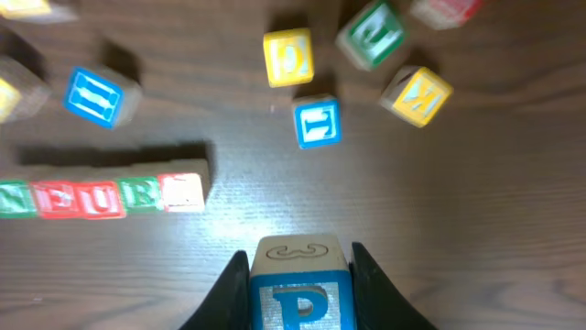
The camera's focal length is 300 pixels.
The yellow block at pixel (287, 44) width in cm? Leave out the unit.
3.0
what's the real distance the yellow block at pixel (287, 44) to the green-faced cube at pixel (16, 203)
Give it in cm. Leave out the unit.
22.5
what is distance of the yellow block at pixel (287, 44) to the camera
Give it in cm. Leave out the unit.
19.0
